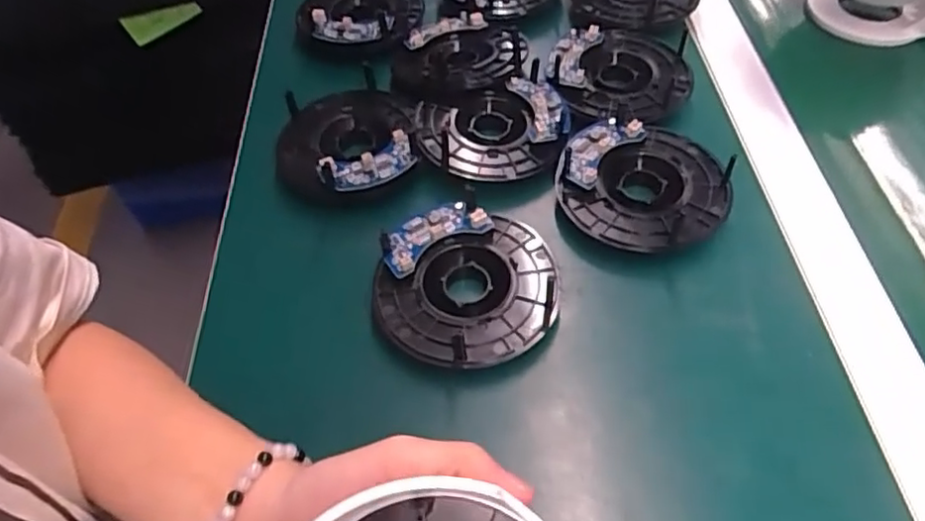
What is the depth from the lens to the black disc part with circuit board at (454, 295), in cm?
34.8
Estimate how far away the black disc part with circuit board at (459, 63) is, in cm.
45.8
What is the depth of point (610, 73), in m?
0.44
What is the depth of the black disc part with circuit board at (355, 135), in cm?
42.3
